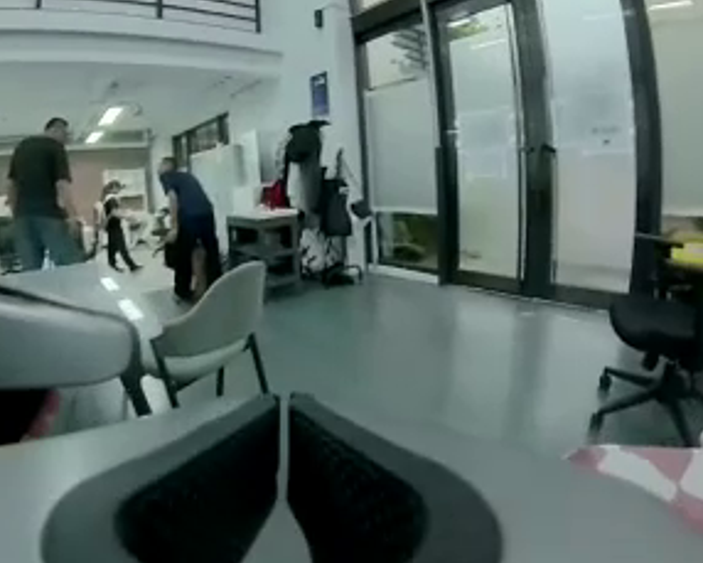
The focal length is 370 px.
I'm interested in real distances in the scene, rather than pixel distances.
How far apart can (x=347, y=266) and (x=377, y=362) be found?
5.617 feet

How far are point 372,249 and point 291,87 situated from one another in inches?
83.05

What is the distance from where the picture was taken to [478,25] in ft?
8.492

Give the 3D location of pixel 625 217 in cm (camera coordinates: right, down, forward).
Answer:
(191.9, -37.5, 233.4)

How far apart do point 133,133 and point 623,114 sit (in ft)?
20.311

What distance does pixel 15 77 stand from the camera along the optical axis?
8.130ft

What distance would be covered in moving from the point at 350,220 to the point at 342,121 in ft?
3.410

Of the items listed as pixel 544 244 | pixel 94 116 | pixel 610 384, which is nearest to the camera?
pixel 610 384

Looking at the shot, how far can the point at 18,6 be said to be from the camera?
2.033m

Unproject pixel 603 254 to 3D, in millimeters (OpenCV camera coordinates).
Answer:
(1838, -142, 2521)

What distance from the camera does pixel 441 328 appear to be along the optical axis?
2.609 m

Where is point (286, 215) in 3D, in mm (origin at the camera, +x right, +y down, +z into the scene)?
(-546, -556, 3061)

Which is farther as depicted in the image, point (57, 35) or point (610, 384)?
point (57, 35)

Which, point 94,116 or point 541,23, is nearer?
point 541,23

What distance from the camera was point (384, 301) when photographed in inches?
124.76

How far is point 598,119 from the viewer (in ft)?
7.407

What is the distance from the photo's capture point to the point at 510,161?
2.789 meters

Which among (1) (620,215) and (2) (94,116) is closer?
(1) (620,215)

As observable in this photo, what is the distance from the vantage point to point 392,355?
2271 mm

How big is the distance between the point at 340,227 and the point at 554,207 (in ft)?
5.918

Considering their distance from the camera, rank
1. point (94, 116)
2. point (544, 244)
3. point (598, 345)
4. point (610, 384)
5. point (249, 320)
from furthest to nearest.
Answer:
1. point (94, 116)
2. point (544, 244)
3. point (598, 345)
4. point (610, 384)
5. point (249, 320)

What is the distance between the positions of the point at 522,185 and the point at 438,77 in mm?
1185

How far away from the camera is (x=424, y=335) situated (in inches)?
98.75
